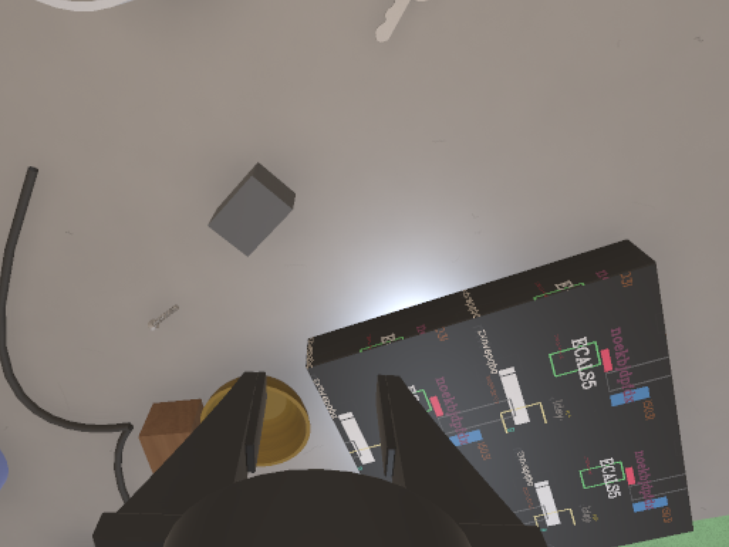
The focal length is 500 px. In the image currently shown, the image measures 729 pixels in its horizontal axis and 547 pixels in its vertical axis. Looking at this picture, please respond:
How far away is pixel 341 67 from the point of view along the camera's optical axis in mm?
276

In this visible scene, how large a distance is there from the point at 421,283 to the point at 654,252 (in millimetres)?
151

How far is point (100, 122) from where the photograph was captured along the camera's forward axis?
281 millimetres

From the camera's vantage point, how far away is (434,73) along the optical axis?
11.07 inches

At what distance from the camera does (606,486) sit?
0.408 m

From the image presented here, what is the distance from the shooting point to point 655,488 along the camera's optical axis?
16.16 inches

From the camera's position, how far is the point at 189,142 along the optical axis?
0.290 metres

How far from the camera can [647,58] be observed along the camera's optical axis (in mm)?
286

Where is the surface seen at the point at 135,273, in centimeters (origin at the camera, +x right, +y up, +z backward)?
(-15.9, 0.0, -33.2)

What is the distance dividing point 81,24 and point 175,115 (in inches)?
2.71

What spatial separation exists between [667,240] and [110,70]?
0.361 metres

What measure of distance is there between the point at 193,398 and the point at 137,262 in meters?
0.124

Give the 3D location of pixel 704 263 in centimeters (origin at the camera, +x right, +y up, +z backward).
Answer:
(22.1, 0.8, -35.4)

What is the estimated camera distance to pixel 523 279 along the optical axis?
34.1 cm
